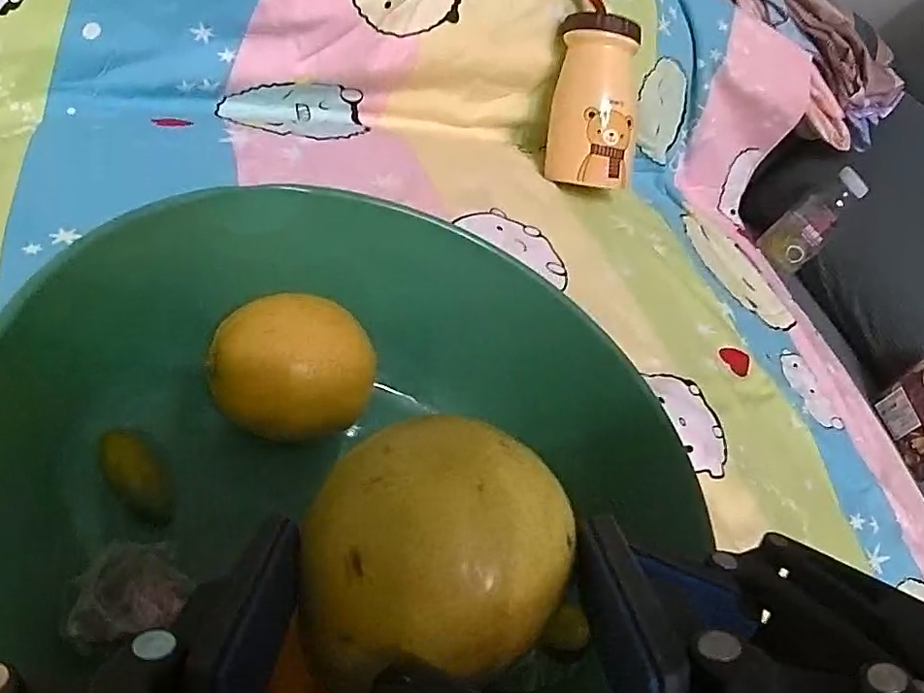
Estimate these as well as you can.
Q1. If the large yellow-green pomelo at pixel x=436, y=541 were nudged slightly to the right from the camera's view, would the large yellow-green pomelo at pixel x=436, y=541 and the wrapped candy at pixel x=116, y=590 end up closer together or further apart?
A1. Further apart

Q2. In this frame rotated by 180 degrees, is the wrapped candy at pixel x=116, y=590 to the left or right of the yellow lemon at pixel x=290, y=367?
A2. Right

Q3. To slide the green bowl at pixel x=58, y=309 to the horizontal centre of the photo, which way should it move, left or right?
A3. Right

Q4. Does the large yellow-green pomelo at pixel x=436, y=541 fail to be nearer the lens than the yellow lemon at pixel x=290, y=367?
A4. No

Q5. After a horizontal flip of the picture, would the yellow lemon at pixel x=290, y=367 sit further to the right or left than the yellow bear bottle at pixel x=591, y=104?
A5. Right

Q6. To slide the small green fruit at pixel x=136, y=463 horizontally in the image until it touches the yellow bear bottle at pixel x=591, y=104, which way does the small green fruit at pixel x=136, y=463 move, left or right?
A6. Right

